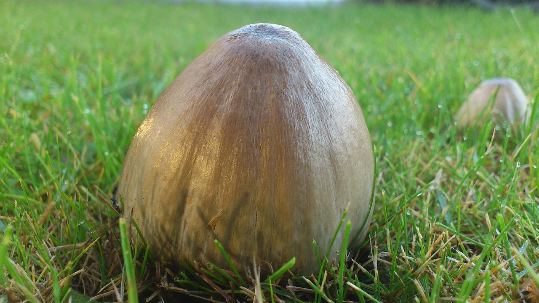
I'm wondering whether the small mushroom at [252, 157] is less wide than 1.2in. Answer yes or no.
no
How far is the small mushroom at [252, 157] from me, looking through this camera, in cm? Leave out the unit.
9.8
